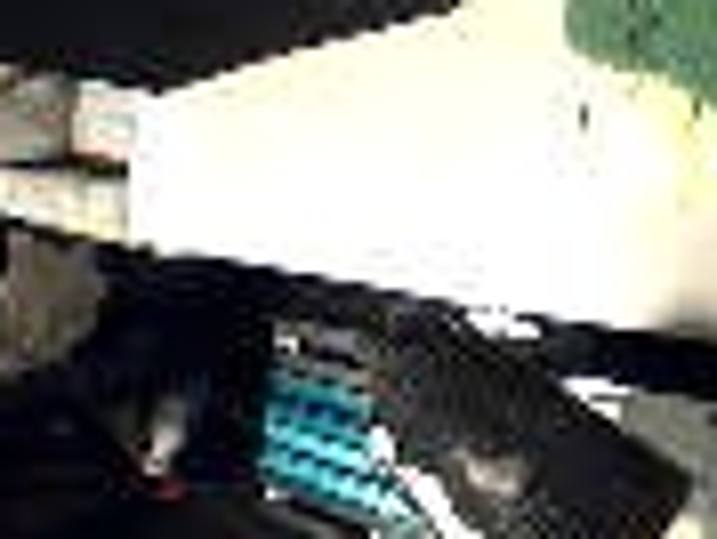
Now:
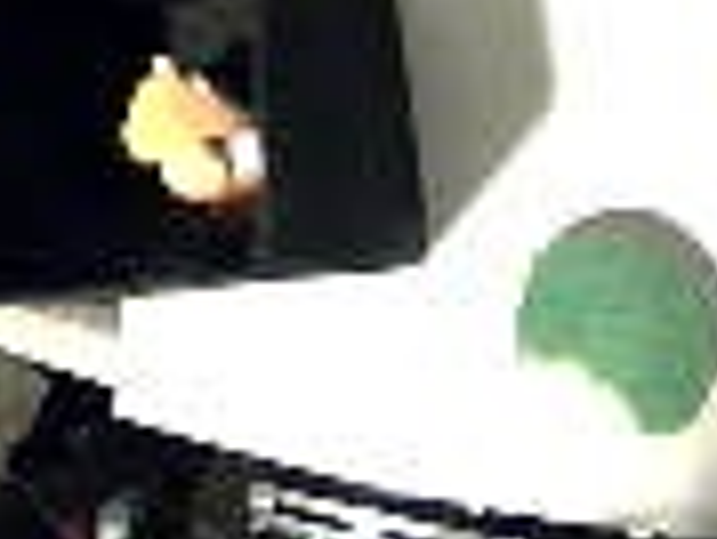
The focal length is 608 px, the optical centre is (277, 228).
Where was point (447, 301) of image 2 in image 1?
[495, 56]
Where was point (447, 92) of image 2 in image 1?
out of view
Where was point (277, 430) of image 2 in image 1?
[296, 238]
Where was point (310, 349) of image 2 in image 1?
[333, 135]
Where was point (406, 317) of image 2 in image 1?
[447, 81]
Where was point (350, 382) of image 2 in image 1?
[380, 168]
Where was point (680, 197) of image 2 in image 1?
out of view
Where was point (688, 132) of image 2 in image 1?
out of view
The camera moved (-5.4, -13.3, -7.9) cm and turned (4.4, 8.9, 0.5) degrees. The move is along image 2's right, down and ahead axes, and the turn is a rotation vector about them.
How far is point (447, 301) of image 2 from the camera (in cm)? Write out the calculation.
Match in image 1: (495, 56)
Lens distortion: too large to triangulate
Depth by eye ~ 44.9 cm
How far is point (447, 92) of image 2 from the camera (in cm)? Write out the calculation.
Match in image 1: out of view, so can't triangulate
Depth by eye ~ 45.5 cm
